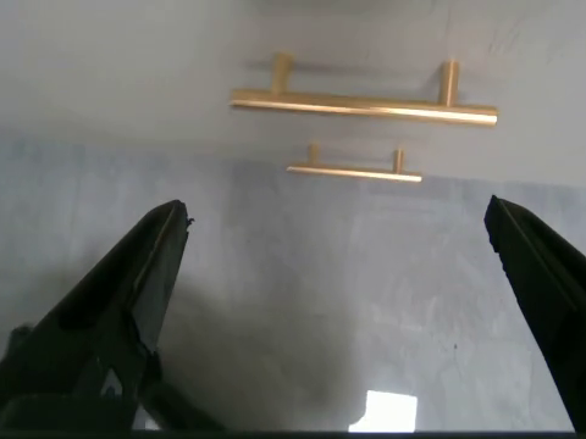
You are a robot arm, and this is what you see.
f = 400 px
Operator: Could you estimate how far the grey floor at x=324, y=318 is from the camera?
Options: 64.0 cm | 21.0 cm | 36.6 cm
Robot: 64.0 cm
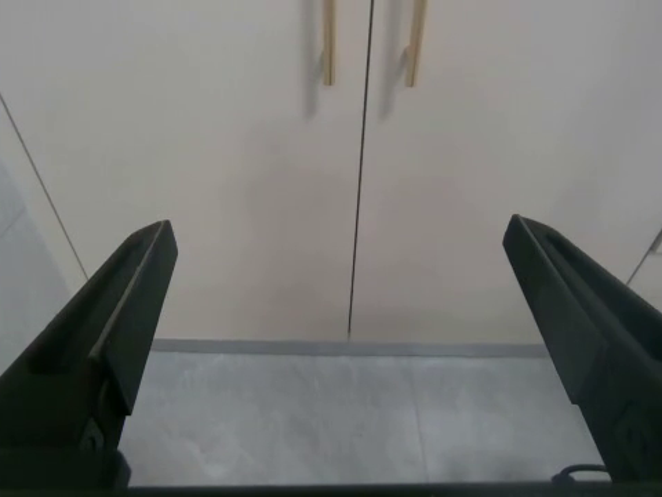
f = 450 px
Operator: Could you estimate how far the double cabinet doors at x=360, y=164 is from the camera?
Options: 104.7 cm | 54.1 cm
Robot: 54.1 cm
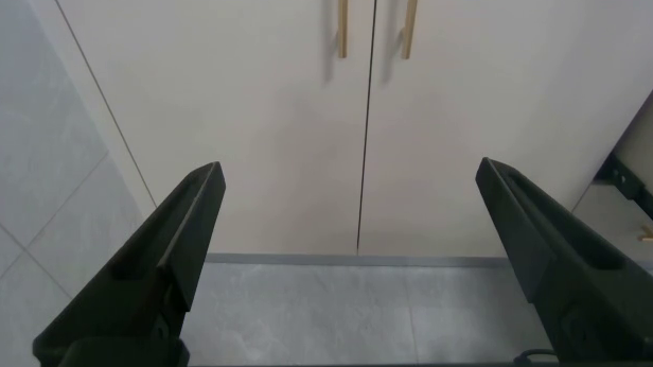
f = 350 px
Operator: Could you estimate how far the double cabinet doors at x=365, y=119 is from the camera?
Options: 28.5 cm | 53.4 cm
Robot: 53.4 cm
